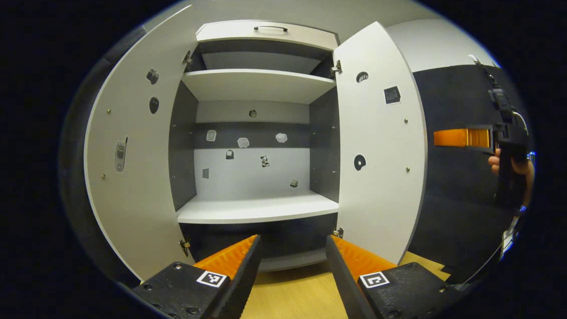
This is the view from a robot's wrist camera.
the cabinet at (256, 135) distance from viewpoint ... 614 mm
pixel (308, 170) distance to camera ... 667 mm
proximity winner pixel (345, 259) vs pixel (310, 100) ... pixel (345, 259)
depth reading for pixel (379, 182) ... 264 mm
